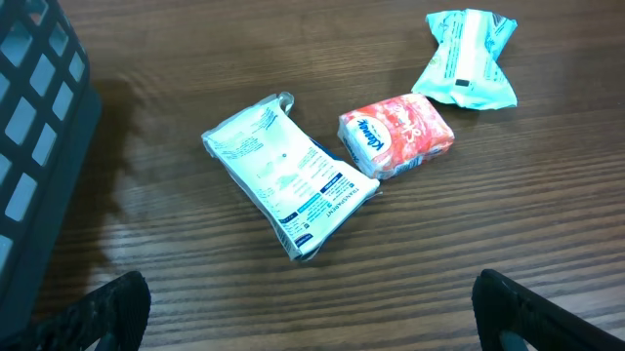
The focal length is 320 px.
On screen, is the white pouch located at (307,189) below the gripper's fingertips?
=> no
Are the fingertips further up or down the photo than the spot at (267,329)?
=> up
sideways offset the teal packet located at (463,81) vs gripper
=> right: 12.8 centimeters
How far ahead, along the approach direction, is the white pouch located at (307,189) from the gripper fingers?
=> 11.6 centimeters
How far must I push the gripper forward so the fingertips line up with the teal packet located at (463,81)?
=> 20.6 centimeters
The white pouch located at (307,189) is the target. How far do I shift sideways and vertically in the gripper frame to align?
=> left: 0.4 centimeters and down: 2.9 centimeters
